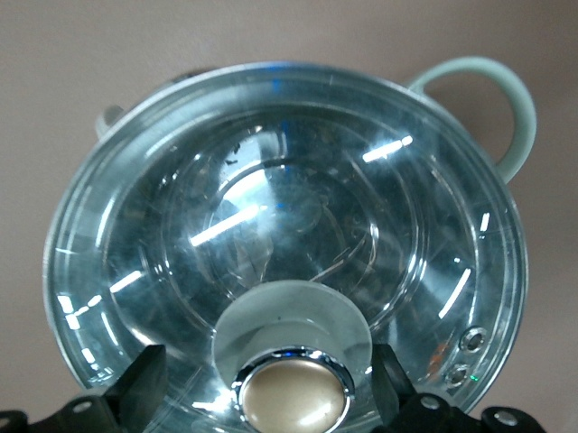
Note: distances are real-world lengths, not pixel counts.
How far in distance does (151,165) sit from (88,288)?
0.073 meters

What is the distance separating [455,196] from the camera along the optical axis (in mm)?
174

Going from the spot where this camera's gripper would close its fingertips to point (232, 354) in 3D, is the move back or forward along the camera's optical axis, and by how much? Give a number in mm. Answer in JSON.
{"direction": "back", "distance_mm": 22}

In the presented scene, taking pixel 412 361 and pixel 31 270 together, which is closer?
pixel 412 361

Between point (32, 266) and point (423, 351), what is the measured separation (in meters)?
0.335

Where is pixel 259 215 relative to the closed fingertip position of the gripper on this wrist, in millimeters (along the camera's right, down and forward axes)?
(-7, -65, 29)

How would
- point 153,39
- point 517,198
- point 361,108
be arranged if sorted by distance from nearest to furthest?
1. point 361,108
2. point 153,39
3. point 517,198

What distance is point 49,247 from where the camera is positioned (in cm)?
16.4

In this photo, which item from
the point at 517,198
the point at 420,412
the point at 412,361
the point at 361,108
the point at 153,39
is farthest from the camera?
the point at 517,198

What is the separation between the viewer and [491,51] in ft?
0.857

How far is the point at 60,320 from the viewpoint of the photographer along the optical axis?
6.95 inches

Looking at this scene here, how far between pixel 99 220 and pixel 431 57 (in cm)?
25.2

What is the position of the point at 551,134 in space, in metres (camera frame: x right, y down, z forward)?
(0.210, -0.069, 0.281)

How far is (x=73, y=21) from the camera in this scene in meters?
0.253

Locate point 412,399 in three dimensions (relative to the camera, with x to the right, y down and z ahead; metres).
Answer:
(0.037, 0.055, 0.107)

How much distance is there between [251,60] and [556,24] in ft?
0.741

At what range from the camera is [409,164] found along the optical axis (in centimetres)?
17.7

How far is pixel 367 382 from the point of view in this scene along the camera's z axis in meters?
0.192

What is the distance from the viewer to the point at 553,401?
0.371 meters

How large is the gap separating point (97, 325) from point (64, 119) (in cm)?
17.9

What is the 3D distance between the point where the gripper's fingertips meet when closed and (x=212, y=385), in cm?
6.6

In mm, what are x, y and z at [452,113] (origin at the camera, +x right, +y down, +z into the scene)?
(127, -85, 277)

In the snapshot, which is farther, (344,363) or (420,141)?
(420,141)

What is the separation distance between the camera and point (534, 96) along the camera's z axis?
272 millimetres

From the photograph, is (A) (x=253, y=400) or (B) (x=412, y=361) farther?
(B) (x=412, y=361)

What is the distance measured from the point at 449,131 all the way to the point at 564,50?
0.186m

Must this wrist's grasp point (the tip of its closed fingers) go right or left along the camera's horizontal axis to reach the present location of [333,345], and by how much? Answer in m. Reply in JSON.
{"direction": "right", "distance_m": 0.026}
